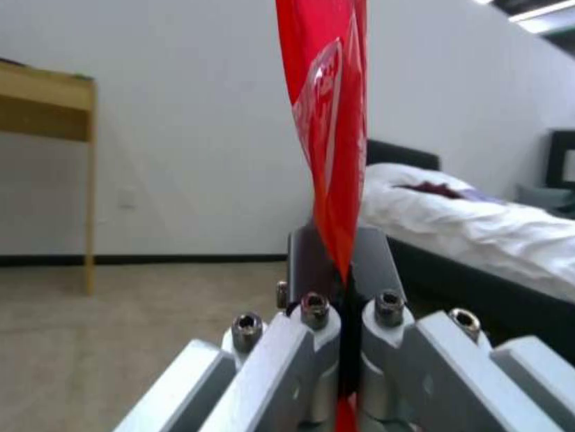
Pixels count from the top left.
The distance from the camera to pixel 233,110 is 245 cm.
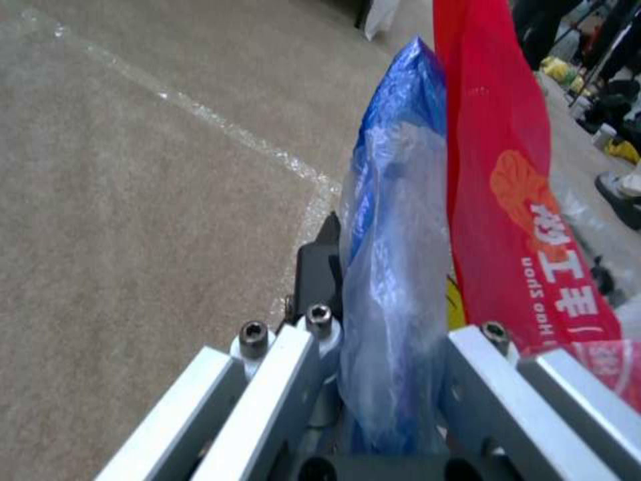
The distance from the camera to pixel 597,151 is 182 cm.
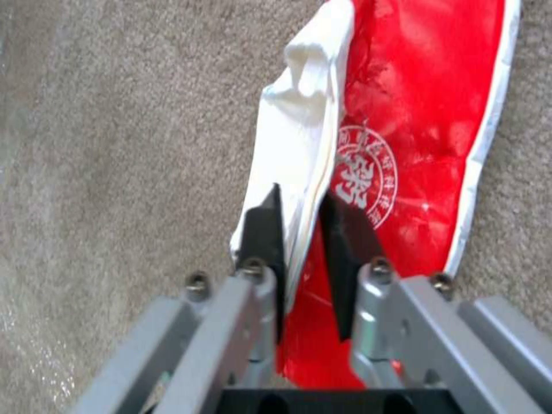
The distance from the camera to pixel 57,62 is 20 cm.
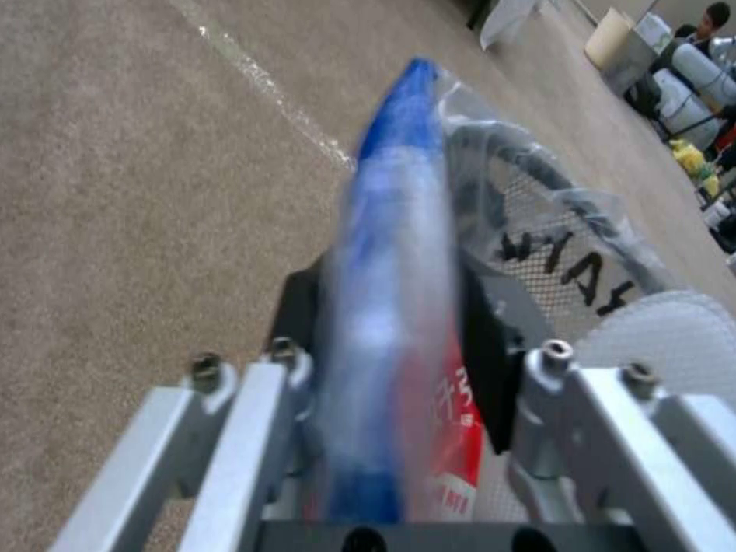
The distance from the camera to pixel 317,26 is 73 cm.
